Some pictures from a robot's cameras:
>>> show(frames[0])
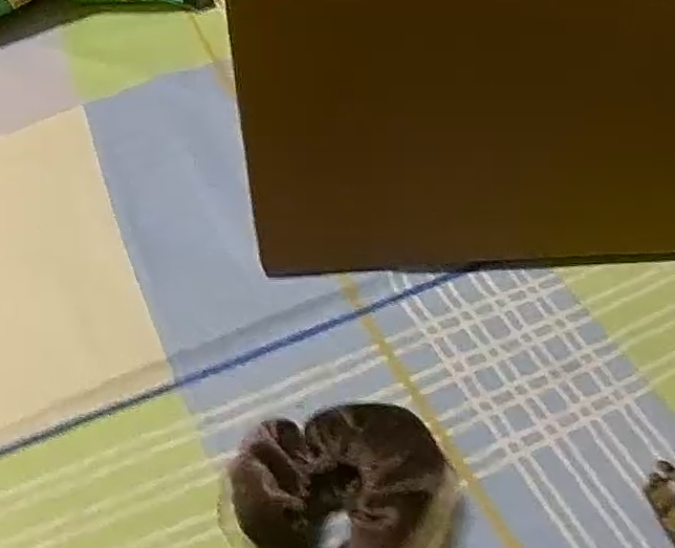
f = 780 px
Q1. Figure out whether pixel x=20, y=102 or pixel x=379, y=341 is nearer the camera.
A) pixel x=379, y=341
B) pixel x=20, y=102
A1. A)

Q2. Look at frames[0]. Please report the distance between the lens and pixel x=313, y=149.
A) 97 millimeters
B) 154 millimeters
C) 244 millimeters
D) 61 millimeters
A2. C)

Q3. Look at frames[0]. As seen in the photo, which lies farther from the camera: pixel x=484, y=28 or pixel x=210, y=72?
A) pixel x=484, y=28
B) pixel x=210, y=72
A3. B)

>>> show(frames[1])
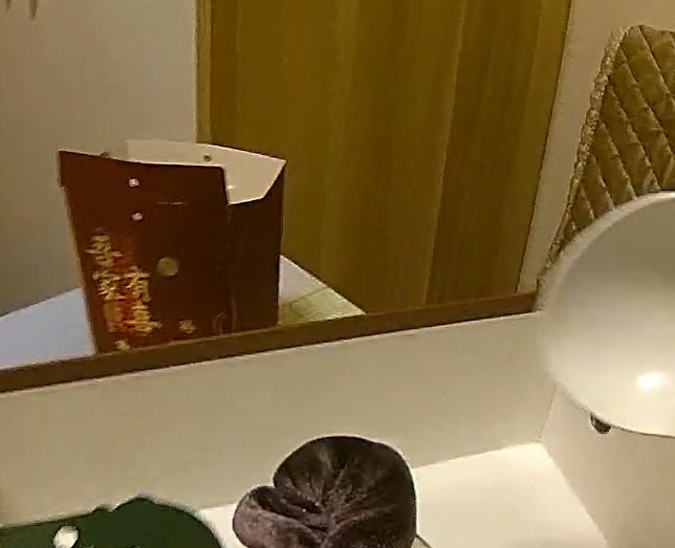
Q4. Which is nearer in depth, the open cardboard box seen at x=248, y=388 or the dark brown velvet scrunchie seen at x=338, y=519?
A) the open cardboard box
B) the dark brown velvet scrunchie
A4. B)

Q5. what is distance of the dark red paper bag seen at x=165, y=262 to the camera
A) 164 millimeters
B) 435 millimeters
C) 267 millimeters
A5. B)

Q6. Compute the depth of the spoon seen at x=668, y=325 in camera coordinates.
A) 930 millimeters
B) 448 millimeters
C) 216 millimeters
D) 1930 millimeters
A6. C)

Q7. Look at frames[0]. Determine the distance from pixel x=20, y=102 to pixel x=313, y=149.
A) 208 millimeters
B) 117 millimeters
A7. A)

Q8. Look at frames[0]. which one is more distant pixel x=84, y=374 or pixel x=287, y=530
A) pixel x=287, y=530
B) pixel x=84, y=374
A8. B)

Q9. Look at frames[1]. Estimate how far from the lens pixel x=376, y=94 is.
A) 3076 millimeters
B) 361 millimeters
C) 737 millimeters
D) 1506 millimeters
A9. C)

